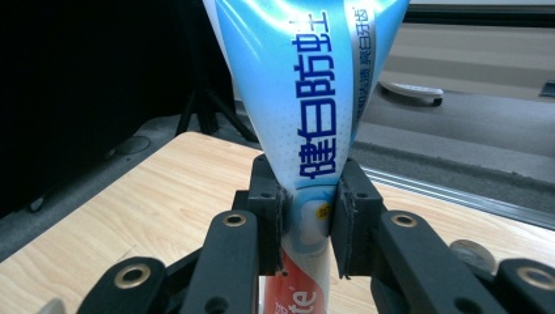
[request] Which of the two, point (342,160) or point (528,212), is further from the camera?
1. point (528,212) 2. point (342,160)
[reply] 1
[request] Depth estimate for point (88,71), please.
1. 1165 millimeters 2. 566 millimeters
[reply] 1
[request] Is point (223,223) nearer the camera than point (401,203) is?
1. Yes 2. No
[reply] 1
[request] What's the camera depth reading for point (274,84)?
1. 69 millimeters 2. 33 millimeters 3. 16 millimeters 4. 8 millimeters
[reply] 1
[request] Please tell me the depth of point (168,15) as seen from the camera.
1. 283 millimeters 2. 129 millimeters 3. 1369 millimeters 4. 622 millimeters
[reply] 3
